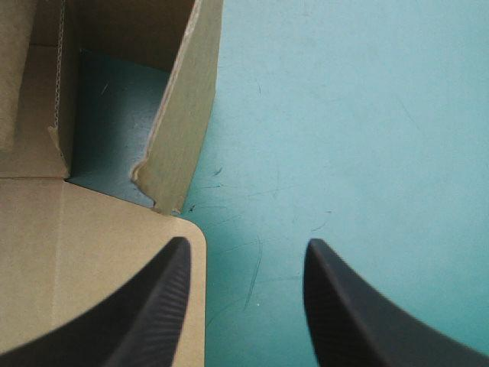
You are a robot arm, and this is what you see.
### How far must the end effector move forward until its tips are level with the box at (63, 229)?
approximately 11.9cm

### What is the lateral distance, with direction, from the gripper tips to the box at (63, 229)?
left: 12.2cm

